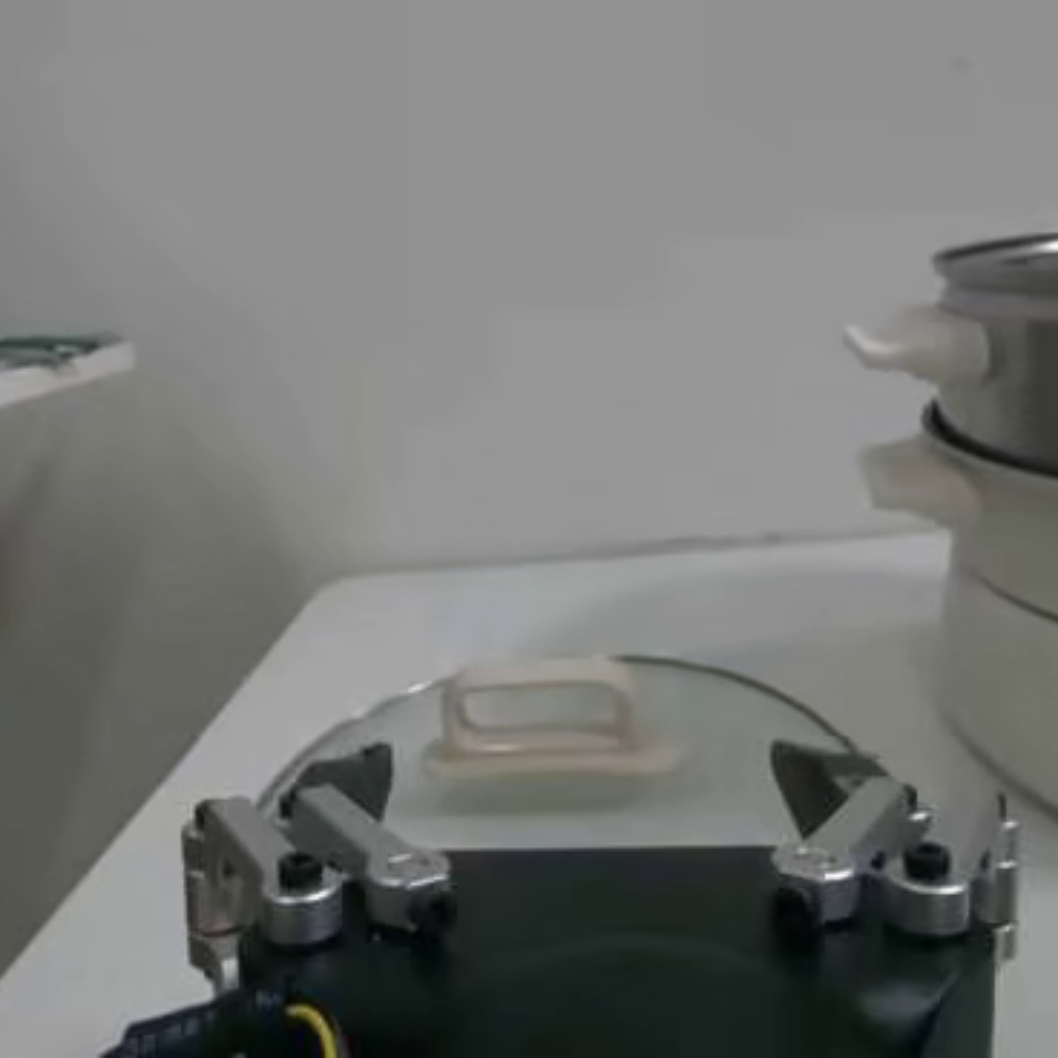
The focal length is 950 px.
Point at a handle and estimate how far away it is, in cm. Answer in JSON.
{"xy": [924, 343], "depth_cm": 37.4}
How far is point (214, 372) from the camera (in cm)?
73.6
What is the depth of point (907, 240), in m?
0.660
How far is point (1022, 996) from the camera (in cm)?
30.7
